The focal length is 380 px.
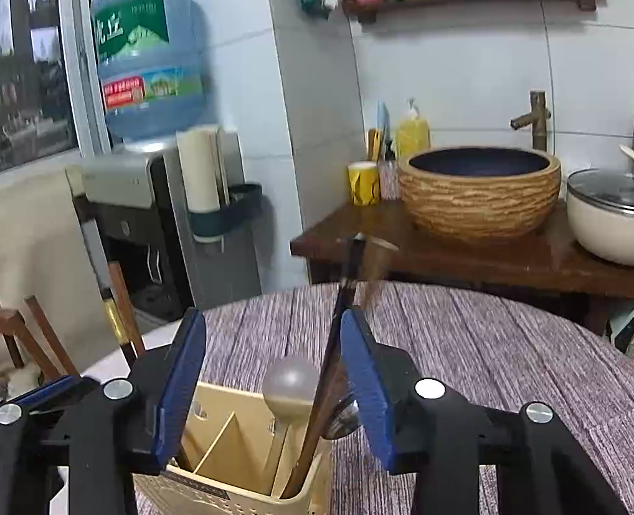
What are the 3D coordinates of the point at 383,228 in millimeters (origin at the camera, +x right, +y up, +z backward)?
(153, 64, -866)

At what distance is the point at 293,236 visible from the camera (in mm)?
950

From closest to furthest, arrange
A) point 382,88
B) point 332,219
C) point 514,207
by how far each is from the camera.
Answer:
point 514,207
point 332,219
point 382,88

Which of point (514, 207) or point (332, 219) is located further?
point (332, 219)

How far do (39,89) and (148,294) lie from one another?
0.670 metres

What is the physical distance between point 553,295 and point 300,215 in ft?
1.948

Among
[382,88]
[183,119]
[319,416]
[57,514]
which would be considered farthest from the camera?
[382,88]

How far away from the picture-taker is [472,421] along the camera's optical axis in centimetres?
7.5

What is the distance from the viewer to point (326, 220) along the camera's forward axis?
961 mm

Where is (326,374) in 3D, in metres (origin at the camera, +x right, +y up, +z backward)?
(0.005, -0.057, -0.182)

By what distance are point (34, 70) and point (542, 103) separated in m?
1.338

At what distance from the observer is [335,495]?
11.74 inches

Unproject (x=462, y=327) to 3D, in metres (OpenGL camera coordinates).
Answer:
(0.202, -0.100, -0.500)

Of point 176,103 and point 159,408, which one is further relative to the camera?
point 176,103

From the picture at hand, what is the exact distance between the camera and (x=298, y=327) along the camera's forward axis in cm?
55.0

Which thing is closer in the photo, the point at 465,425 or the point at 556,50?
the point at 465,425

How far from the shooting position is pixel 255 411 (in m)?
0.231

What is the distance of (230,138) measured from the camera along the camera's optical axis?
89.1 centimetres

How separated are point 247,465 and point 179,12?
34.25 inches

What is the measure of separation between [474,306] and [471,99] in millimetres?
669

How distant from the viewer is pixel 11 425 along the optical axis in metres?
0.060

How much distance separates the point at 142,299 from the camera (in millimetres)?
988

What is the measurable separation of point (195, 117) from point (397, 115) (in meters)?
0.586
